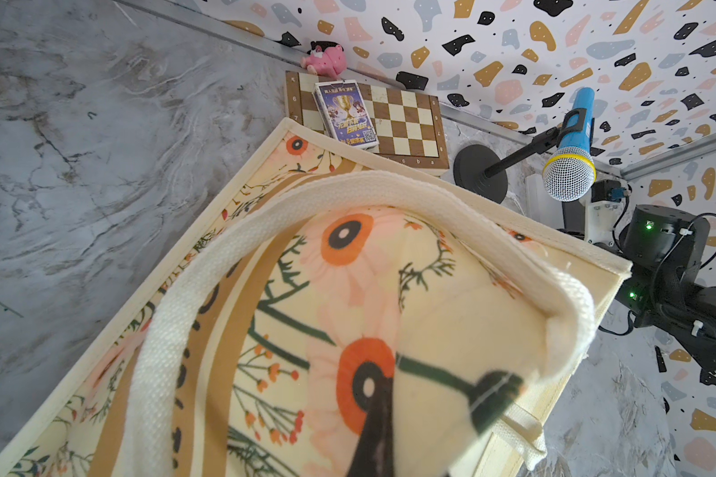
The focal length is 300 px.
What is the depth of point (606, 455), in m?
0.56
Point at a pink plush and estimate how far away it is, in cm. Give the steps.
Pixel: (325, 64)
Edges: (301, 64), (346, 61)
Size in pixels = √((346 - 301)² + (64 - 61)²) = 45 px
True size ≈ 6.3 cm
Depth = focal length · true size / size in pixels = 300 · 6.3 / 45 = 42.0 cm
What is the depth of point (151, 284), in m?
0.27
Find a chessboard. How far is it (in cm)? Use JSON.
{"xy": [406, 113], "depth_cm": 46.1}
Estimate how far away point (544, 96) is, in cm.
55.8
